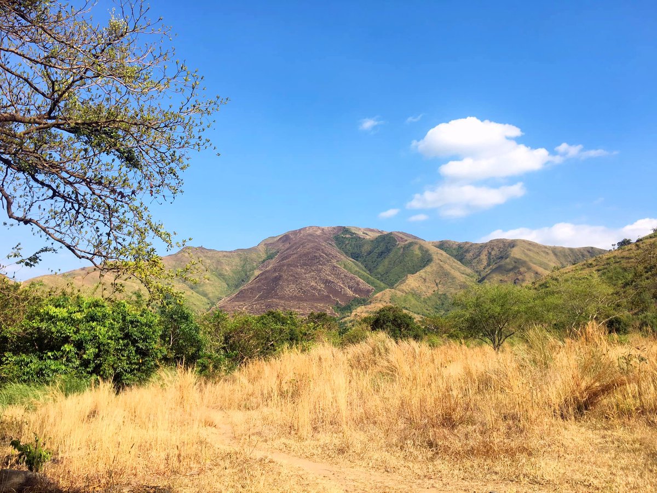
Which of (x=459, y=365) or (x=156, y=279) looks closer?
(x=156, y=279)

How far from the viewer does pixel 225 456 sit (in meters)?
5.85

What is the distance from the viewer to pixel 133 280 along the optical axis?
666cm

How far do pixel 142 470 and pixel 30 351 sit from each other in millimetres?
7399

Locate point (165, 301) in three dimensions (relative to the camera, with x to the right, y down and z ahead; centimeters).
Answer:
(-286, 97, 675)

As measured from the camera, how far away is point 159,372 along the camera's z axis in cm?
1184

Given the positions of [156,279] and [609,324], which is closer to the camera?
[156,279]

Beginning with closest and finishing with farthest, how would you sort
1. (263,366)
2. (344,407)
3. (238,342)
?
(344,407), (263,366), (238,342)

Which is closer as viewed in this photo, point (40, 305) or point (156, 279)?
point (156, 279)

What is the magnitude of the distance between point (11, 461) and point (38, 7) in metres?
6.75

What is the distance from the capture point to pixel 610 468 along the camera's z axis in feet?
14.6

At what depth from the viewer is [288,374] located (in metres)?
10.8

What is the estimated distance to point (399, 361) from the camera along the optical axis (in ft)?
34.3

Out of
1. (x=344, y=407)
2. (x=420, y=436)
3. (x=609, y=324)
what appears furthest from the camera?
(x=609, y=324)

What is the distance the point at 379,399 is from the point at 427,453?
2445 mm

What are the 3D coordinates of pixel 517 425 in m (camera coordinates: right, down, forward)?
(3.01, 2.87, 6.14)

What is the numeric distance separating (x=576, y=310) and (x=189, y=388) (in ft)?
76.9

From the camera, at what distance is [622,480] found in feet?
13.5

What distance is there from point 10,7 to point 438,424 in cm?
921

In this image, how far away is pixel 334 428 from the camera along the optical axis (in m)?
7.14

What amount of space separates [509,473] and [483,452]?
0.61 meters

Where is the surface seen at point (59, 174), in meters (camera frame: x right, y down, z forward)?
(-4.63, -1.24, 6.62)

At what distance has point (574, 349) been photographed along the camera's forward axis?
8.11 metres
